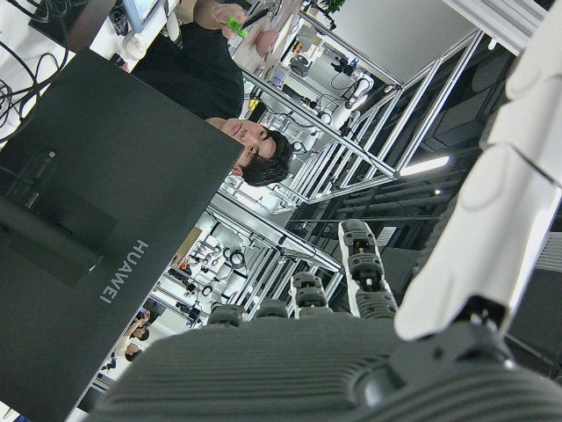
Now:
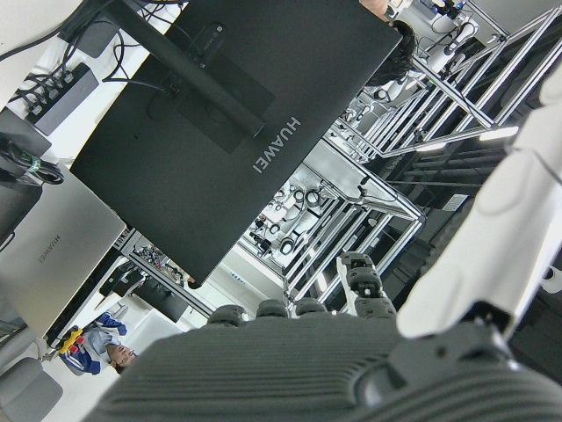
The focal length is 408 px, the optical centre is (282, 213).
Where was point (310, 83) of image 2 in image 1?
[154, 203]
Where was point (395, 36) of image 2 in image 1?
[237, 148]
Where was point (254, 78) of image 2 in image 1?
[93, 203]
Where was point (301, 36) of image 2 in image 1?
[141, 155]
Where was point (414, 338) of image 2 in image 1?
on the gripper
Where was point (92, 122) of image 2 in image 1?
out of view
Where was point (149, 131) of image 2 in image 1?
out of view
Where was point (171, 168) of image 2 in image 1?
[8, 310]
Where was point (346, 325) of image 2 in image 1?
on the gripper
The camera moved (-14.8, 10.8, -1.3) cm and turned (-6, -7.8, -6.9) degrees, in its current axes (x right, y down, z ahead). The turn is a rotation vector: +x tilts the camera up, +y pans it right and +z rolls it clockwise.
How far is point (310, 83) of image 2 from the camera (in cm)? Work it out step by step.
In image 1: (154, 203)
Lens distortion: small
With the camera's turn undone = (154, 203) rotated by (6, 7.8, 6.9) degrees = (216, 149)
Shift in x = 216 - 310 = -94 px
Pixels from centre = 216 - 282 = -66 px
Depth = (focal length × move right - pixels from centre × move ahead) / shift = (408 × (-14.8) - (-66) × (-1.3)) / (-94) = (-6038.4 - 85.8) / (-94) = -6124.2 / (-94) = 65.2 cm
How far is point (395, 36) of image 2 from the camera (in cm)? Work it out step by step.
In image 1: (237, 148)
Lens distortion: small
With the camera's turn undone = (237, 148) rotated by (6, 7.8, 6.9) degrees = (303, 102)
Shift in x = 303 - 395 = -92 px
Pixels from centre = 303 - 282 = 21 px
Depth = (focal length × move right - pixels from centre × move ahead) / shift = (408 × (-14.8) - 21 × (-1.3)) / (-92) = (-6038.4 - (-27.3)) / (-92) = -6011.1 / (-92) = 65.3 cm
